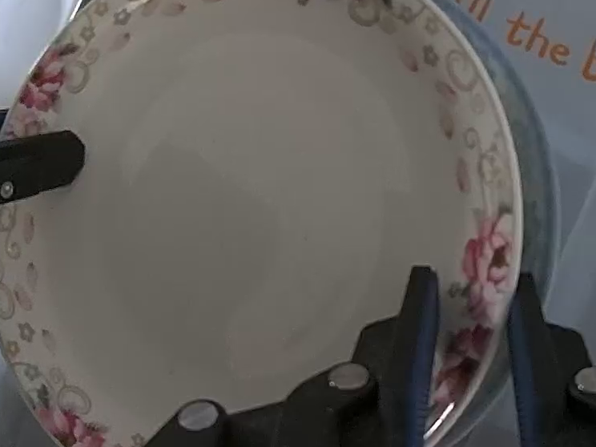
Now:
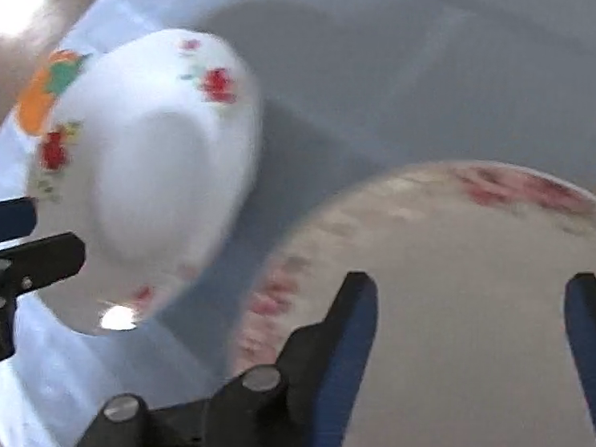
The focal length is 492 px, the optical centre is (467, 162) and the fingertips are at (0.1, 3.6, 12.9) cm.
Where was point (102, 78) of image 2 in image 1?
out of view
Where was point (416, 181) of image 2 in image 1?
out of view
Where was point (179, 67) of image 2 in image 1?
out of view
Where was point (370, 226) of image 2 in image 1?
[149, 12]
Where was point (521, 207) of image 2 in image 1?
out of view
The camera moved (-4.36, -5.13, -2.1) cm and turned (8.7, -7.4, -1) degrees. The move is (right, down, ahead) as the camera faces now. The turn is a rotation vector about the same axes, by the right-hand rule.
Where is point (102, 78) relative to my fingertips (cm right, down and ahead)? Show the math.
Same point in image 1: out of view, so can't triangulate
Depth: about 24.1 cm
Right of the camera: about -22.8 cm
Down from the camera: about -5.2 cm
From the fingertips = (right, down, depth) - fingertips = (-22.8, -5.2, 24.1) - (0.1, 3.6, 12.9) = (-22.9, -8.8, 11.2) cm
If I closed now, would that point be between the fingertips? no
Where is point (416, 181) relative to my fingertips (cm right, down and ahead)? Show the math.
Same point in image 1: out of view, so can't triangulate
Depth: about 18.6 cm
Right of the camera = (x - centre x) * depth / focal length = (416 - 467) * 18.6 / 492 = -1.9 cm
Down from the camera = (y - centre y) * depth / focal length = (181 - 162) * 18.6 / 492 = 0.7 cm
From the fingertips = (right, down, depth) - fingertips = (-1.9, 0.7, 18.6) - (0.1, 3.6, 12.9) = (-2.0, -2.9, 5.7) cm
If I closed now, would that point be between the fingertips? no
